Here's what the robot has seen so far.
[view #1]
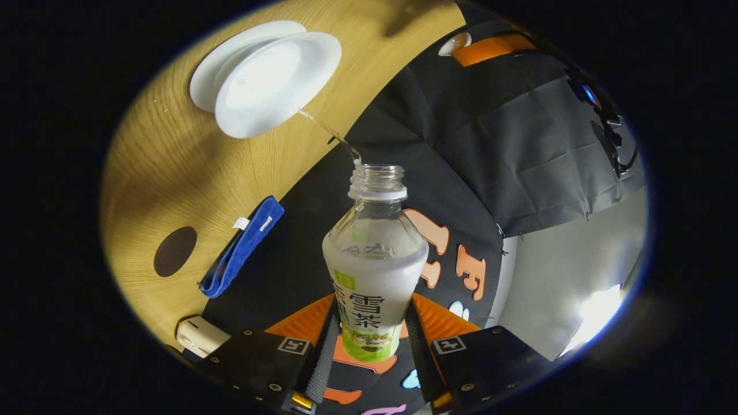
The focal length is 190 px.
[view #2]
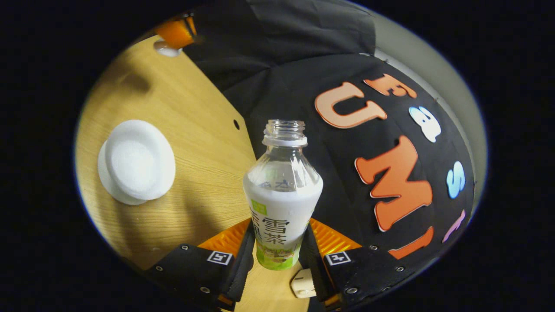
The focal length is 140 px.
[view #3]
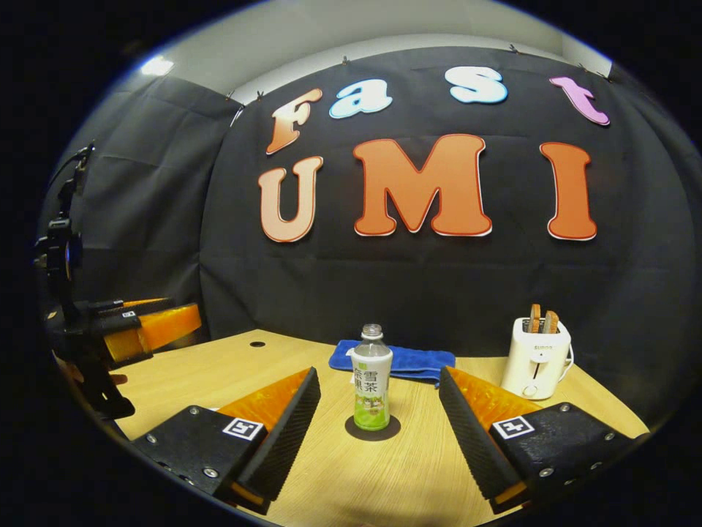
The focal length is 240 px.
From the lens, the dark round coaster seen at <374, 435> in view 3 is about 27 cm away.
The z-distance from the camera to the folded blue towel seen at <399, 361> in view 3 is 50 cm.
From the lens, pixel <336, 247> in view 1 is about 8 cm away.
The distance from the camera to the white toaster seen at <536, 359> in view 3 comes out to 28 cm.
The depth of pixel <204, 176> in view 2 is 26 cm.
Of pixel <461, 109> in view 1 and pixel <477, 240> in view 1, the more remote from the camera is pixel <477, 240> in view 1.
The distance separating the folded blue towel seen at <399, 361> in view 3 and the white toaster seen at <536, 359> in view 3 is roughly 31 cm.
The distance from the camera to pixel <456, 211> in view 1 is 92 cm.
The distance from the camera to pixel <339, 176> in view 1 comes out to 68 cm.
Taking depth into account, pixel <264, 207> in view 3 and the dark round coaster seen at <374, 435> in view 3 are 85 cm apart.
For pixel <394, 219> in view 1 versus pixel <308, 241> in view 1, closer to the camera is pixel <394, 219> in view 1.
